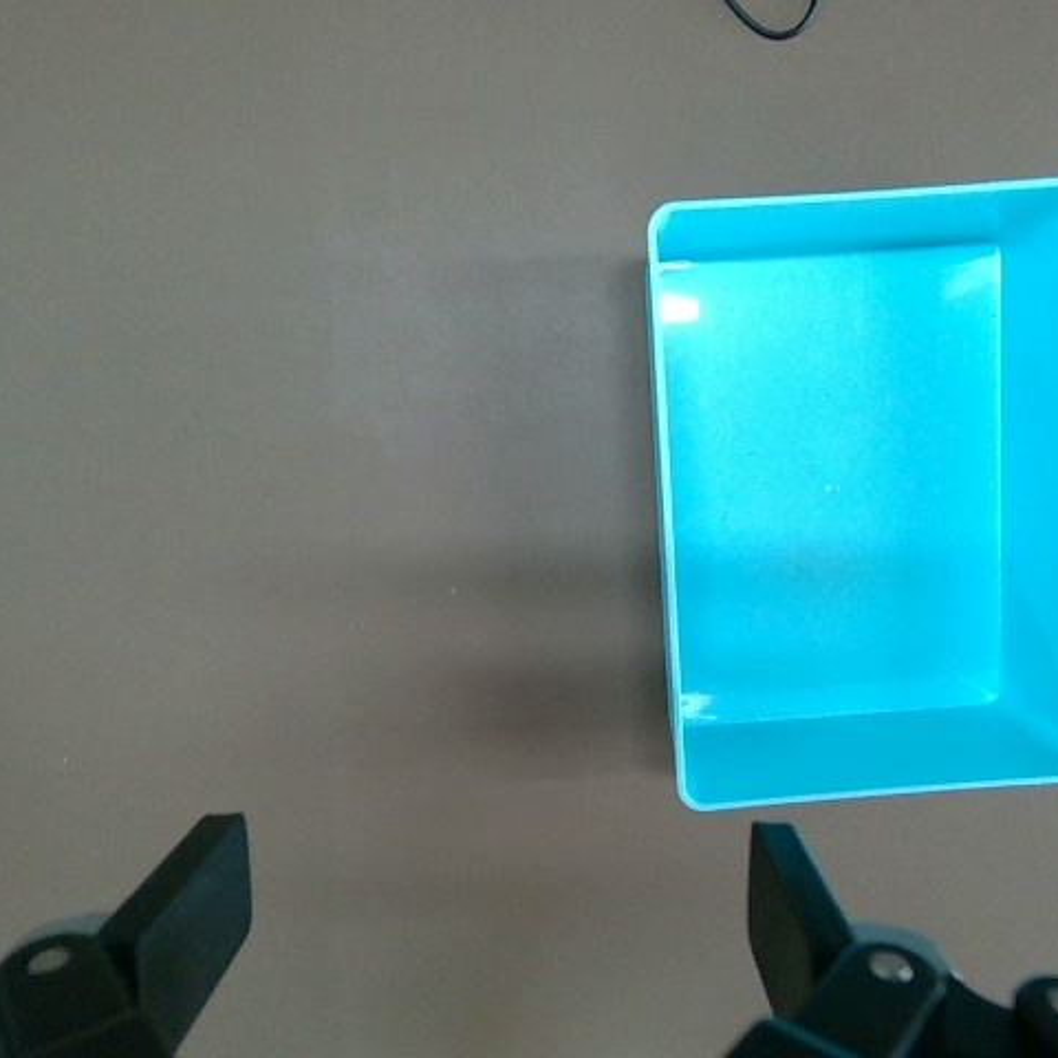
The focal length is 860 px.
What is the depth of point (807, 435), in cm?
54.1
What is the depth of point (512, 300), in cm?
52.7
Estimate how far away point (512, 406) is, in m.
0.535
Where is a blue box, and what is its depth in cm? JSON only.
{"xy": [889, 364], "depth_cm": 53.5}
